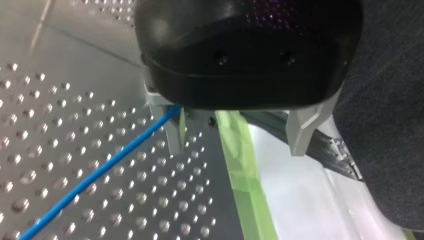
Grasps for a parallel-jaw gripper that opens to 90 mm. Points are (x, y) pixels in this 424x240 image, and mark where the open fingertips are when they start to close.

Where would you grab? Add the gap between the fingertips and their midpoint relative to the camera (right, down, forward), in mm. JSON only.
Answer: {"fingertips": [[83, 142], [134, 189]], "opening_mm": 53, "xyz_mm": [-82, 28, 236]}

